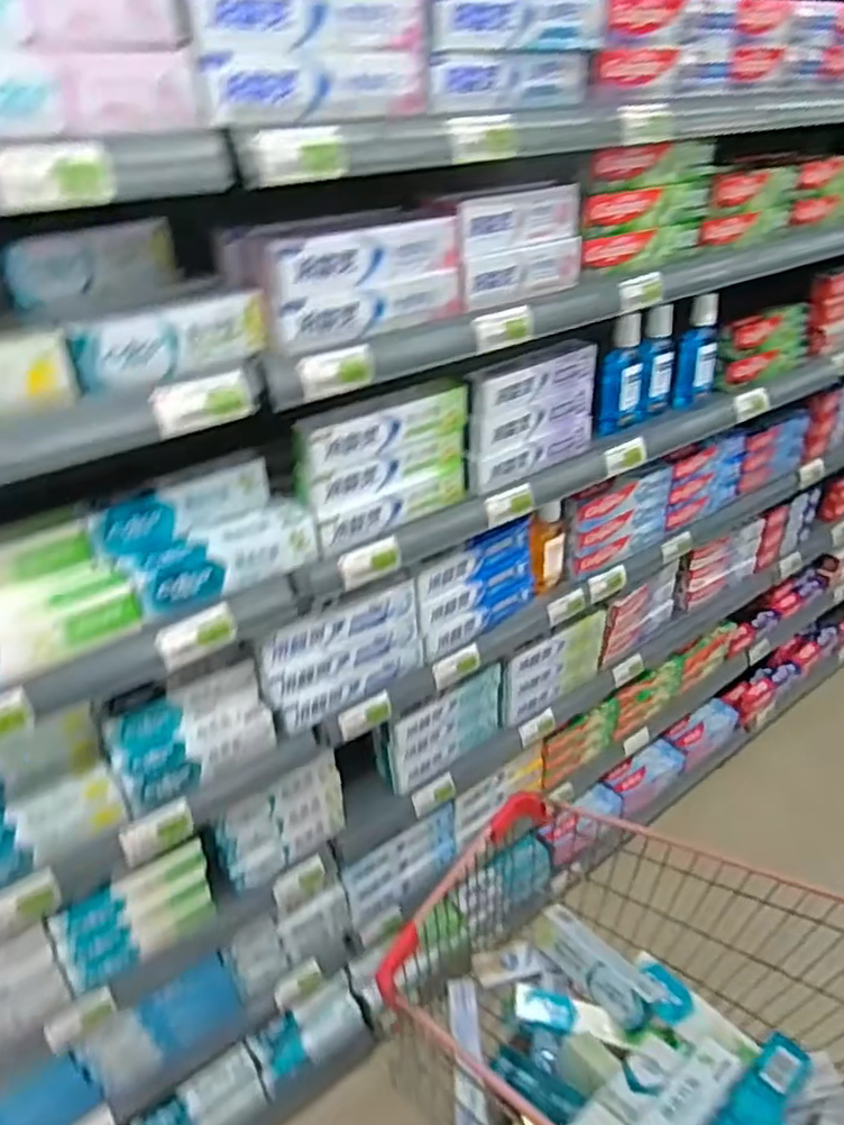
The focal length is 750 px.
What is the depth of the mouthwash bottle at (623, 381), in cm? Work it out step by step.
Opposite edges: (624, 315), (617, 432)
Real size ≈ 17.5 cm
Size in pixels = √((624 − 617)² + (432 − 315)²) = 117 px
Depth = focal length × real size / size in pixels = 750 × 17.5 / 117 = 112.2 cm
